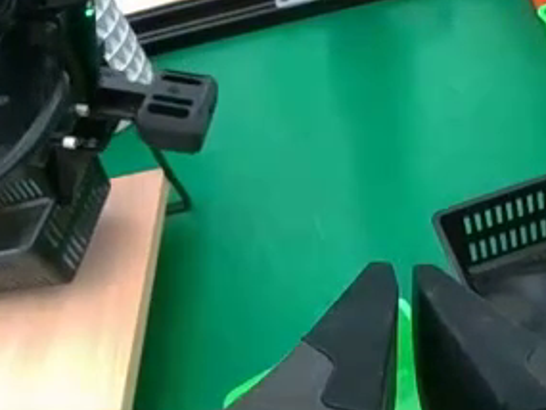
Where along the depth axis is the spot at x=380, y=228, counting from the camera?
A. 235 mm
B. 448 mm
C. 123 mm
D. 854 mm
B
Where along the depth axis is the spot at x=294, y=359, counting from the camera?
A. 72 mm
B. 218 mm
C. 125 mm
A
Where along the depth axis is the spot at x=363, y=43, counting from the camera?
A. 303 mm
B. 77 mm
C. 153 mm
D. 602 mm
D
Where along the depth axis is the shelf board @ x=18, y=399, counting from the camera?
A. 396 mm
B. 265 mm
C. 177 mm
A
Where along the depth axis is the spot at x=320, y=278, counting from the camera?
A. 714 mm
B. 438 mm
B
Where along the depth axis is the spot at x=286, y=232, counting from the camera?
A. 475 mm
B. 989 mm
A
